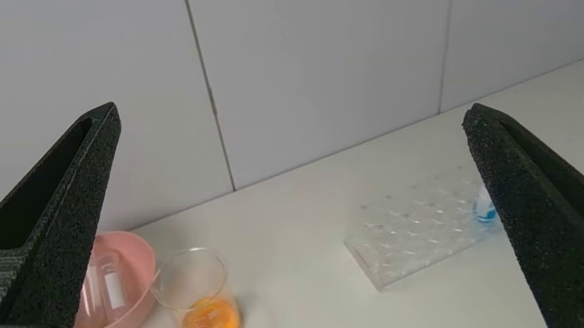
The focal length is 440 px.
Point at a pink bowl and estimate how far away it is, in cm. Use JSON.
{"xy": [123, 242], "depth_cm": 58.7}
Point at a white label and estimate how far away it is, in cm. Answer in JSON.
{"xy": [112, 279], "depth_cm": 55.6}
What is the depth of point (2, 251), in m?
0.073
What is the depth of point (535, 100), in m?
0.774
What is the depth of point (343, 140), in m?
0.741
